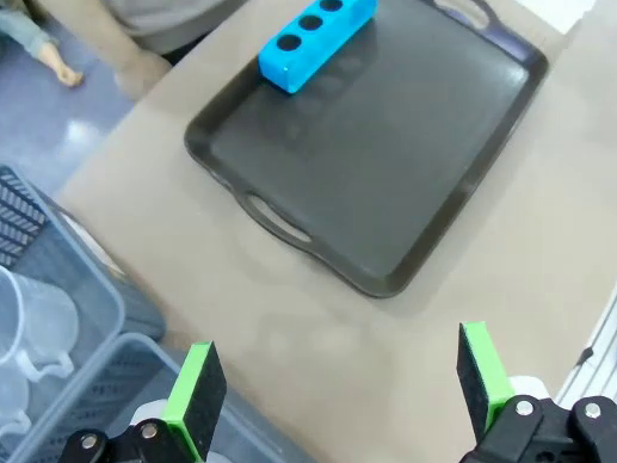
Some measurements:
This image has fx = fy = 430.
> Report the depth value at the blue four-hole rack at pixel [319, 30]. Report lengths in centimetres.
44.5 cm
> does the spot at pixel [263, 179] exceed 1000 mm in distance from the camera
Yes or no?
no
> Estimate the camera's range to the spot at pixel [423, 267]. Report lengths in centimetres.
43.9 cm
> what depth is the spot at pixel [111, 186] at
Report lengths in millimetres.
475 mm
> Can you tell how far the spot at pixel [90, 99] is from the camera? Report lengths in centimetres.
158.3 cm
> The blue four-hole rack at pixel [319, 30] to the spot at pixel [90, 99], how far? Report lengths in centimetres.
149.7 cm
